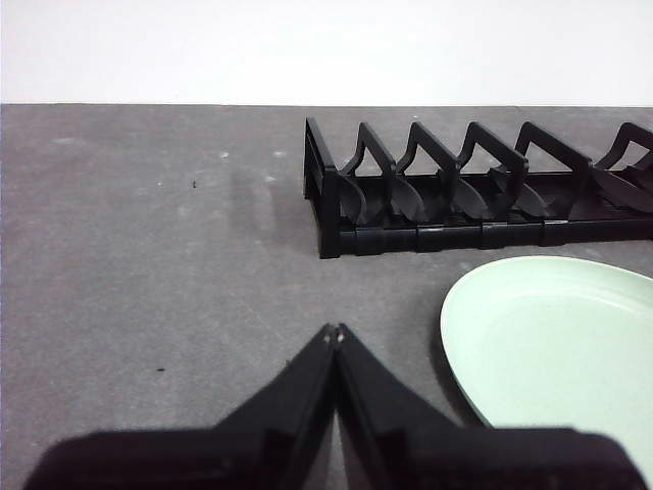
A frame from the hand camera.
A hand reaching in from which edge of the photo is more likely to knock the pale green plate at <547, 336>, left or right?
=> Right.
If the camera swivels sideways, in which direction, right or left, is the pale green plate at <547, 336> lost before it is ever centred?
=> Left.
